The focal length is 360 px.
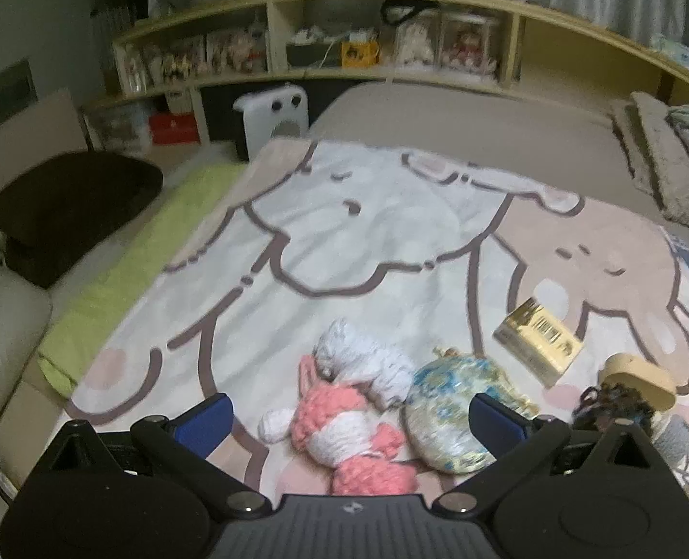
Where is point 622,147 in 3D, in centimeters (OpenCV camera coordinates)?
(73.8, -37.8, 70.2)

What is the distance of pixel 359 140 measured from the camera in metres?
0.613

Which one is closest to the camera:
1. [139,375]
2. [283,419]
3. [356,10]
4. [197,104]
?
[283,419]

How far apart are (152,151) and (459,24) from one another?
4.025 feet

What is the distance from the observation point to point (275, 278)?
35.0 centimetres

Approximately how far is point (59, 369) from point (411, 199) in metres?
0.583

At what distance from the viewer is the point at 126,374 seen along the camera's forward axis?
0.835 feet

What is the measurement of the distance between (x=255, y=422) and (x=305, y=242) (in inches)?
8.25

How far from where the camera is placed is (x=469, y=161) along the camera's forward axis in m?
0.574

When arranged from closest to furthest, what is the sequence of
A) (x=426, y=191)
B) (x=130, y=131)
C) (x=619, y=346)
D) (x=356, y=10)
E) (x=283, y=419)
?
1. (x=283, y=419)
2. (x=619, y=346)
3. (x=426, y=191)
4. (x=356, y=10)
5. (x=130, y=131)

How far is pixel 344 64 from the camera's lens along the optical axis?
97.2 centimetres

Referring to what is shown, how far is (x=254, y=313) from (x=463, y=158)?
18.07 inches

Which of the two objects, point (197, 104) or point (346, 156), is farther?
point (197, 104)

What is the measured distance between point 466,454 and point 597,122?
105.7cm

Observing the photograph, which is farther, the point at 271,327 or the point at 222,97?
the point at 222,97

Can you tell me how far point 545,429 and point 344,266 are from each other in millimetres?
298

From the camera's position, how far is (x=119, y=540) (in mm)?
38

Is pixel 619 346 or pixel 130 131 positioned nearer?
pixel 619 346

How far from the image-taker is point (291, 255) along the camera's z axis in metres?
0.375

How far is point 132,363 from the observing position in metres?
0.264

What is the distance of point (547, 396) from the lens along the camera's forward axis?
26.1 centimetres

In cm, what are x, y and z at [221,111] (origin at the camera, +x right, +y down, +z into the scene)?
(-44.3, -61.3, 114.5)

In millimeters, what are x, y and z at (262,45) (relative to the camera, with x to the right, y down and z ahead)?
(-271, -779, 980)
